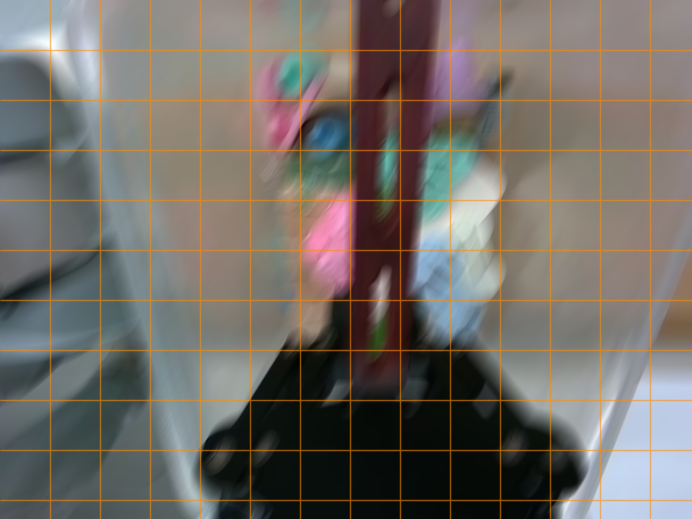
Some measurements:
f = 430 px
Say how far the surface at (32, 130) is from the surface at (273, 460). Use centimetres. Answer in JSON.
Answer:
{"answer_cm": 40.5}
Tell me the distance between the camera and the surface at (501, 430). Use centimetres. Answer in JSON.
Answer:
{"answer_cm": 11.5}
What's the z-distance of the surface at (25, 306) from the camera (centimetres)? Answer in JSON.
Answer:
{"answer_cm": 38.8}
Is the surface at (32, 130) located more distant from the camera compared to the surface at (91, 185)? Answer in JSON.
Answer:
{"answer": false}
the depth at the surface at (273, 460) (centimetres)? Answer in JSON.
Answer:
{"answer_cm": 10.8}
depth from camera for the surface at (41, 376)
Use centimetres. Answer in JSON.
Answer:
{"answer_cm": 93.6}
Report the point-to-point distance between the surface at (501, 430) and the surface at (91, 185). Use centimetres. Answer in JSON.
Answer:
{"answer_cm": 60.5}
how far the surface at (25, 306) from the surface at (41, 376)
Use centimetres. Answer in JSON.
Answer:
{"answer_cm": 70.1}
